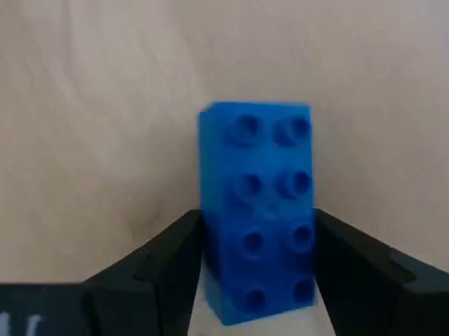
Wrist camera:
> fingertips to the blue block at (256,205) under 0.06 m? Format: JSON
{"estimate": true}
